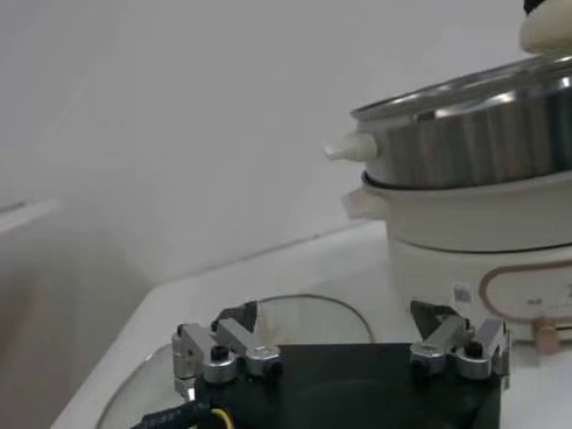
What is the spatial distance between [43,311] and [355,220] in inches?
25.17

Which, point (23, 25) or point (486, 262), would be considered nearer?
point (486, 262)

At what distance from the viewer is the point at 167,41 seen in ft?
2.176

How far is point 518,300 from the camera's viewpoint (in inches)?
11.20

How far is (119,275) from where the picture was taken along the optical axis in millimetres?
765

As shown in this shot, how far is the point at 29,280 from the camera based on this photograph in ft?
2.514

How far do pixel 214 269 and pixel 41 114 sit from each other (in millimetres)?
404

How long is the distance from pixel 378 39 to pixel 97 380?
663 mm

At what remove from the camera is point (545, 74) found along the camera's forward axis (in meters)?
0.240

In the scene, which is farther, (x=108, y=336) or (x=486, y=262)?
(x=108, y=336)

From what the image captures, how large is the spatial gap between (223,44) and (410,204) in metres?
0.487

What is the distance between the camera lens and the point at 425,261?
339 millimetres

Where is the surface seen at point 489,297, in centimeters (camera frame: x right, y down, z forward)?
(16.5, 6.7, 29.8)

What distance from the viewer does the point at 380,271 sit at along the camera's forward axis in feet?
1.722

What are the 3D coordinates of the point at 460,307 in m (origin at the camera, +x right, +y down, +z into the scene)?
(0.151, 0.080, 0.320)

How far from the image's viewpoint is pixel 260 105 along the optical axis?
2.252 ft

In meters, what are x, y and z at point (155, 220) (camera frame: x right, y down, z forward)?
(-0.244, 0.012, 0.738)

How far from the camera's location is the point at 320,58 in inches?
26.23

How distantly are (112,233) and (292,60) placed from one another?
0.460m

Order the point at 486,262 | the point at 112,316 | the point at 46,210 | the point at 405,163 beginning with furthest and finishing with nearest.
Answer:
the point at 112,316, the point at 46,210, the point at 405,163, the point at 486,262

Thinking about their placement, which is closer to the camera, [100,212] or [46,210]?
[46,210]

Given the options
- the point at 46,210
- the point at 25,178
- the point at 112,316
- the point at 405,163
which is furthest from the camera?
the point at 112,316

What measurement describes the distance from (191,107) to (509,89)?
55.1 cm
